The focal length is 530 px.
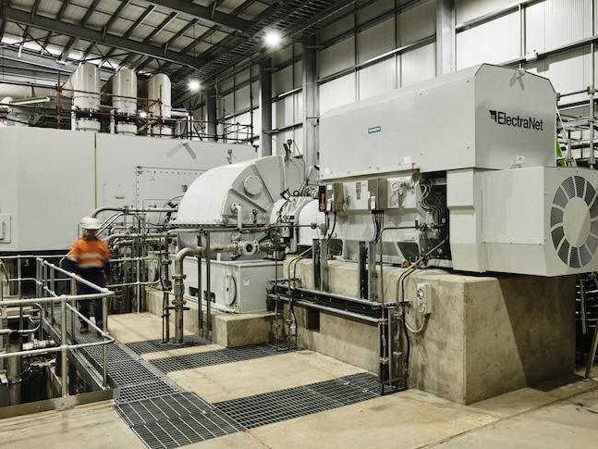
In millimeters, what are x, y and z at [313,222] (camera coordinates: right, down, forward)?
(180, -22, 6341)

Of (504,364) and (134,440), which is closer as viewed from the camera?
(134,440)

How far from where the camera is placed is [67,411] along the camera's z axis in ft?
13.2

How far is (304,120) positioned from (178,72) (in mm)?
6743

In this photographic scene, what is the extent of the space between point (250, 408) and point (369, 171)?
2.47m

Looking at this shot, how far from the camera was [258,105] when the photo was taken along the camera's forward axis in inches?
667

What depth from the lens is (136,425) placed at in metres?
3.83

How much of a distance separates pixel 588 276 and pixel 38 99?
1086 cm

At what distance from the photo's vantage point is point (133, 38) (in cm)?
1598

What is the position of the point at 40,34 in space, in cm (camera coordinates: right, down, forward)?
(-769, -565, 1636)

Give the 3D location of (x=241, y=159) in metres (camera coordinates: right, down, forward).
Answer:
(-1.29, -1.47, 12.21)

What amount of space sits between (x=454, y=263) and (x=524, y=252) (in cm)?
63

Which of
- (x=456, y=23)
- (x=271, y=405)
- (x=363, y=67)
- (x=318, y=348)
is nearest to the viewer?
(x=271, y=405)

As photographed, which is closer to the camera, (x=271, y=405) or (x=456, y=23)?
(x=271, y=405)

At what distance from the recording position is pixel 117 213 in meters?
10.4

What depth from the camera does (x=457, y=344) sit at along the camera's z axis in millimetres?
4073

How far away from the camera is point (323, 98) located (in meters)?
14.0

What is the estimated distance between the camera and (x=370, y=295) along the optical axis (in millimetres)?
4852

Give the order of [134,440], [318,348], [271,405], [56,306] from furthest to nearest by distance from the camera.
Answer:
[56,306] > [318,348] > [271,405] > [134,440]

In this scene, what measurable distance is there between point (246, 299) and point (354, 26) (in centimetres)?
885

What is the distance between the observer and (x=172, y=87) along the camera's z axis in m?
19.2

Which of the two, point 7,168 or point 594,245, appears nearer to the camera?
point 594,245

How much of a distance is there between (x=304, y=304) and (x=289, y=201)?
1686 millimetres
